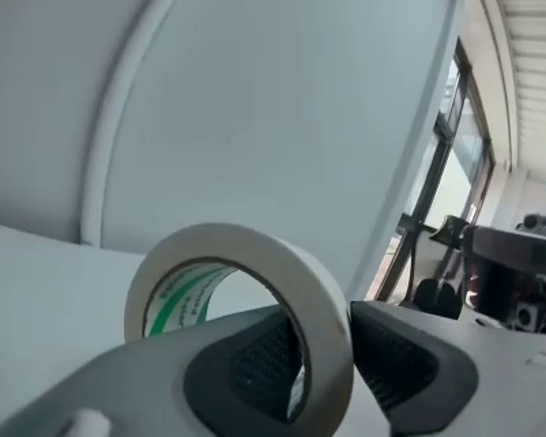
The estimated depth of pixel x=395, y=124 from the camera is 61.5cm.
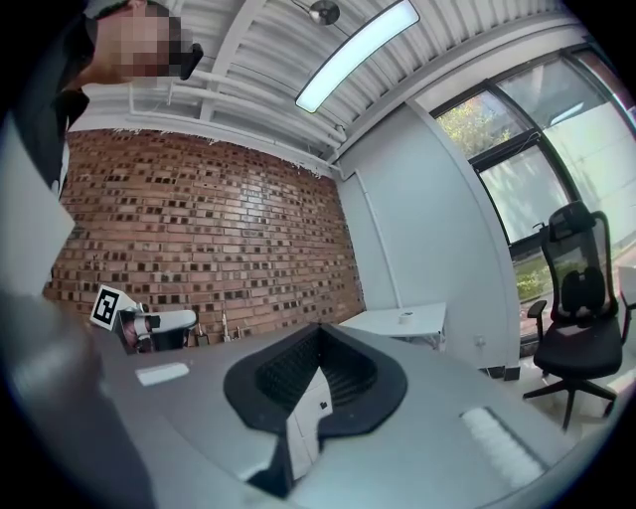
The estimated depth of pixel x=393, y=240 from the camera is 136.3cm.
